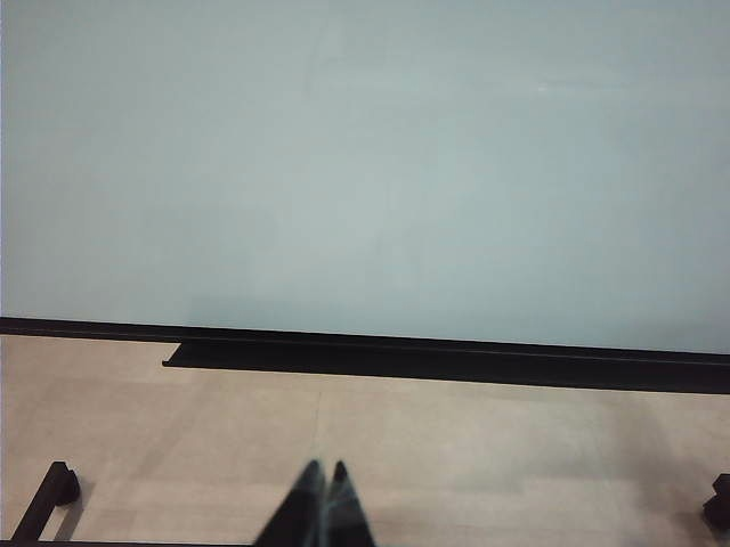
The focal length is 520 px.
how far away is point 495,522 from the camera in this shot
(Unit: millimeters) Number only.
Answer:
426
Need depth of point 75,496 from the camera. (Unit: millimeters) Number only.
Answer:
431
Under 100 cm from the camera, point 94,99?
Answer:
Yes
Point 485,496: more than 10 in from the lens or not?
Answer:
Yes
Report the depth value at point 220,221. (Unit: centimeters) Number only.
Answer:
54.4
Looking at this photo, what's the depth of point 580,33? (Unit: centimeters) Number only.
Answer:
42.8
